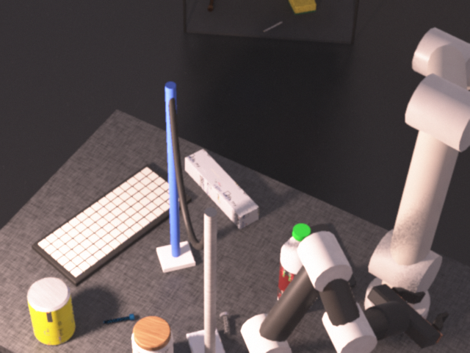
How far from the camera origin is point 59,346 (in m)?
2.02

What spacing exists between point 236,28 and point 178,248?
5.049ft

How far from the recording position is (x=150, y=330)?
1.92m

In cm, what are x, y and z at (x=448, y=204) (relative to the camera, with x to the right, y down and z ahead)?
(58.0, 7.5, 306.7)

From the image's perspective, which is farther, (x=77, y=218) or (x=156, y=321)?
(x=77, y=218)

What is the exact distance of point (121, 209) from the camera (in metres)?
2.22

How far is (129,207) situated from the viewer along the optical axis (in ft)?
7.28

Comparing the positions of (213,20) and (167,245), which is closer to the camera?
(167,245)

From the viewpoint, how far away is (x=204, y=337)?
6.618 feet

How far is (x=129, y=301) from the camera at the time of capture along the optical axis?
208.6 cm

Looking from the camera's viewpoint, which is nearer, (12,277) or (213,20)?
(12,277)

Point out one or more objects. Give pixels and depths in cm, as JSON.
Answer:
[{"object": "jar", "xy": [152, 336], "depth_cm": 191.2}, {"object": "box", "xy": [222, 188], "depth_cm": 222.7}]

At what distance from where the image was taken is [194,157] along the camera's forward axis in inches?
89.86

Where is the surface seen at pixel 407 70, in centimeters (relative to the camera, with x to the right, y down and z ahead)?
(52.5, -32.0, 342.7)

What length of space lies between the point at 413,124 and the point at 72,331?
0.72 metres

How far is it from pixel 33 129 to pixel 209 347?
144.6 cm

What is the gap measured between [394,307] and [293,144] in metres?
1.44

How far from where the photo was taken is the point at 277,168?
314.5cm
